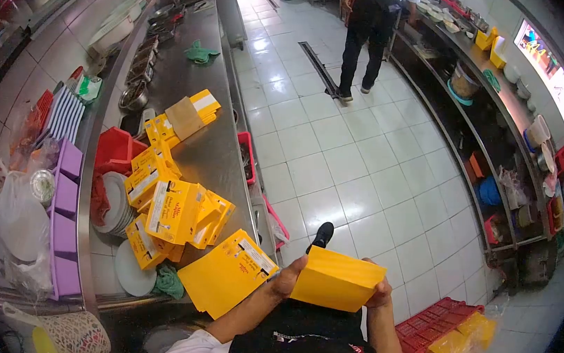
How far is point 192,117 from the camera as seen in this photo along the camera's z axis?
0.820m

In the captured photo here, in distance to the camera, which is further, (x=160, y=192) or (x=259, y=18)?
(x=259, y=18)

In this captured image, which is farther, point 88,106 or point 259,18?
point 259,18

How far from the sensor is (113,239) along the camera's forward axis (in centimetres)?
58.4

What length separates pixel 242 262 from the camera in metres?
0.612

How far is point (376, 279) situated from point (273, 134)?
60.23 inches

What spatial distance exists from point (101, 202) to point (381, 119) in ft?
6.883

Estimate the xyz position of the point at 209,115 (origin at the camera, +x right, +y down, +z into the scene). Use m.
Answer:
(-0.302, -0.255, 0.835)

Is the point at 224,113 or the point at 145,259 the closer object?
the point at 145,259

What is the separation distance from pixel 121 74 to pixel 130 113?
1.284 ft

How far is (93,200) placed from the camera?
0.536 m

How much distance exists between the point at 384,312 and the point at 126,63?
5.762 ft

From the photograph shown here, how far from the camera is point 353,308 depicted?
377 millimetres

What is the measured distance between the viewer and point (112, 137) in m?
0.591

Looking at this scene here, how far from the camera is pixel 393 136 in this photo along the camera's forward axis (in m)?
1.683

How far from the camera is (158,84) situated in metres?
1.151

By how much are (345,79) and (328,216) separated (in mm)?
1115

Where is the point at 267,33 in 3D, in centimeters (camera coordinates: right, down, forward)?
(-17.4, -189.6, 239.0)

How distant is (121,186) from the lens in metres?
0.576

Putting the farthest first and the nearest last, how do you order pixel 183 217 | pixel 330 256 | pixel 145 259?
pixel 145 259 > pixel 183 217 > pixel 330 256

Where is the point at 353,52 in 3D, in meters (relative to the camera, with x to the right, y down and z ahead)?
(0.585, -0.974, 1.432)

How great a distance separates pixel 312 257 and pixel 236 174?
1.550ft

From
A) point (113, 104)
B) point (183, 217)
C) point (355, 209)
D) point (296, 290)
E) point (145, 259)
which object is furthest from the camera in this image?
point (355, 209)
